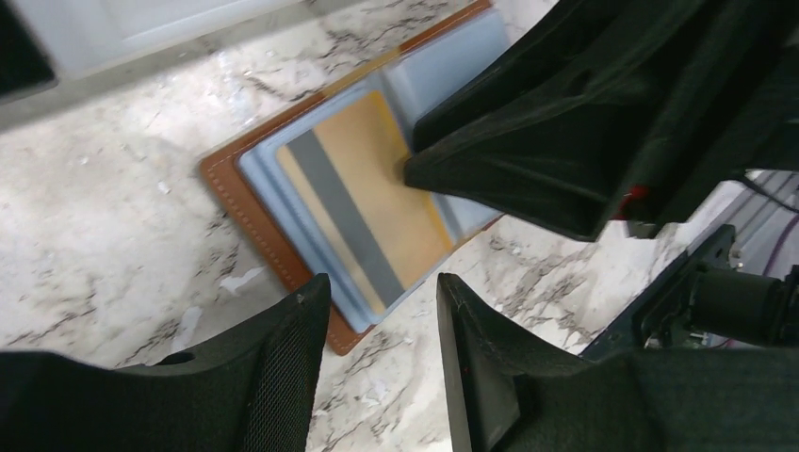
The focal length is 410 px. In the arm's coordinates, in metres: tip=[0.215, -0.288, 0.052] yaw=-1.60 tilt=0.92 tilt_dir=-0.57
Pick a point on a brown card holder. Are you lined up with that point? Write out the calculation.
Brown card holder: at (220, 171)
Where the gripper would land, going straight down: (342, 265)
Gap right in the picture ~ -0.046 m
Gap up in the picture ~ 0.040 m
Picture right, in the arm's axes = (cos(yaw), sin(yaw)) = (cos(-1.60), sin(-1.60)) = (-0.029, -1.000)
Picture up, in the arm's axes = (-sin(yaw), cos(yaw)) = (1.000, -0.029)
Move = gap right * picture right + gap up * picture up = -0.046 * (-0.029, -1.000) + 0.040 * (1.000, -0.029) = (0.041, 0.045) m
Target = tip + move = (0.215, -0.288) + (0.041, 0.045) = (0.256, -0.243) m
Distance to move = sqrt(0.041**2 + 0.045**2) = 0.061 m
Lined up (within 0.02 m)? 0.061 >= 0.02, so no
